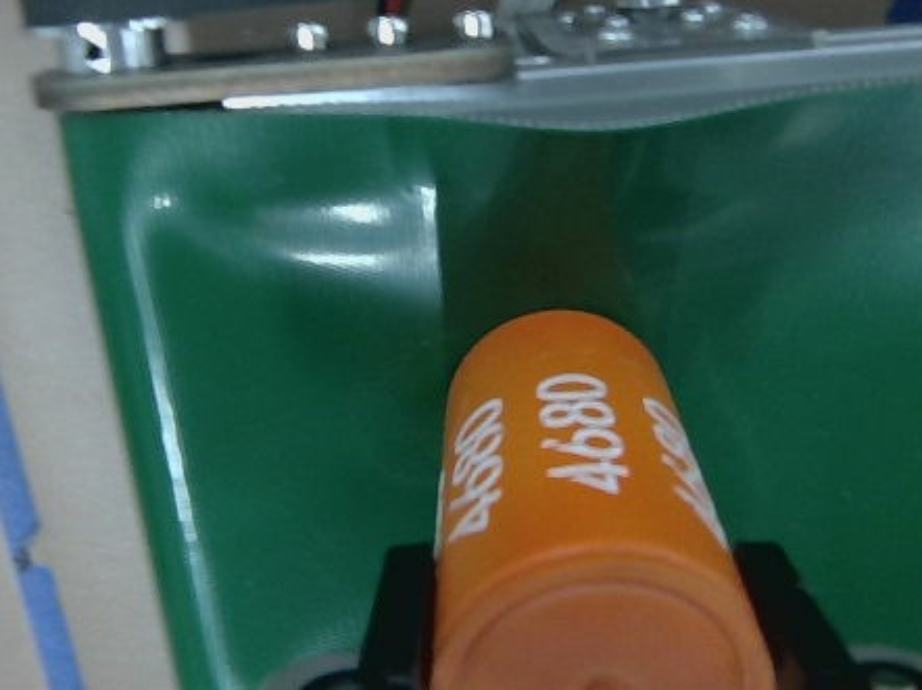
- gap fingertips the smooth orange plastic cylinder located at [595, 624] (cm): 4
